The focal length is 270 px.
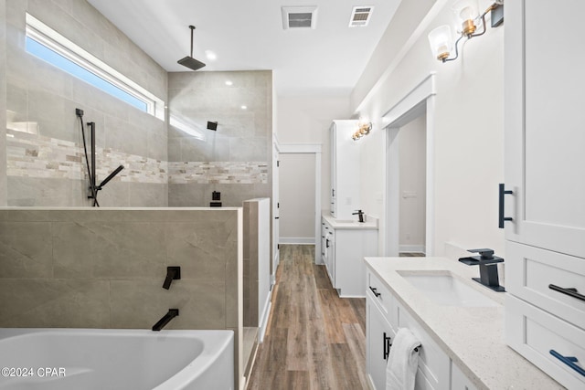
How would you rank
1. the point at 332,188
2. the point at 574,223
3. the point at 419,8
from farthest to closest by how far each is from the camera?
1. the point at 332,188
2. the point at 419,8
3. the point at 574,223

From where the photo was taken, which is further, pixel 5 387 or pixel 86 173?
pixel 86 173

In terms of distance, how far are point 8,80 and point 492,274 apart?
9.96 ft

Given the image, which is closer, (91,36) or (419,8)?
(419,8)

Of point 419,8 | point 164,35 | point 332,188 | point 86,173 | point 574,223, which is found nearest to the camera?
point 574,223

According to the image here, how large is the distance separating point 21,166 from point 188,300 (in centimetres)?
158

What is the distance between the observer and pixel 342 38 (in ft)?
9.78

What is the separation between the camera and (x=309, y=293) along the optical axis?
11.2ft

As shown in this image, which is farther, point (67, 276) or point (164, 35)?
point (164, 35)

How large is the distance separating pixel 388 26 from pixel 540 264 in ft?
9.28

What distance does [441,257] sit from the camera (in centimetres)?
183

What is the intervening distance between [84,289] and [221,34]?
272cm

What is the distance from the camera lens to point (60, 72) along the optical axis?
2.14 metres

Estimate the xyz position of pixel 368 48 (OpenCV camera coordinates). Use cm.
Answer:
(91, -175, 321)

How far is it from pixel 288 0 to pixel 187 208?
82.8 inches

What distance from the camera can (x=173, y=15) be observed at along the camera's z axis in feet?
8.56

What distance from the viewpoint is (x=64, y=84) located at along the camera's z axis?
2164 mm

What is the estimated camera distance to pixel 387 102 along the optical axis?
2.98 m

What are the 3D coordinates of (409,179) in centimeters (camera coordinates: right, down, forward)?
(217, -29, 499)

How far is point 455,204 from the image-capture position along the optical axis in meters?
1.69

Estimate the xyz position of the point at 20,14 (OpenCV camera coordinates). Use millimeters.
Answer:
(-1847, -1229, 1821)

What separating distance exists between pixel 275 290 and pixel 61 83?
9.87 ft

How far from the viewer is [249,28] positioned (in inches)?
110
